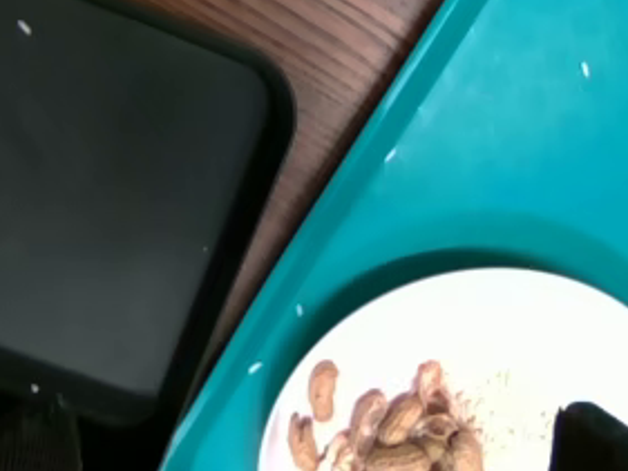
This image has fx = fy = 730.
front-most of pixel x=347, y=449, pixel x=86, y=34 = pixel x=86, y=34
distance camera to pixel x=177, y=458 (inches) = 12.4
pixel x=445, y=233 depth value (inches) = 11.8
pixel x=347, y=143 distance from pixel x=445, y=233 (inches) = 2.2
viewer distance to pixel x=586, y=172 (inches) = 11.6
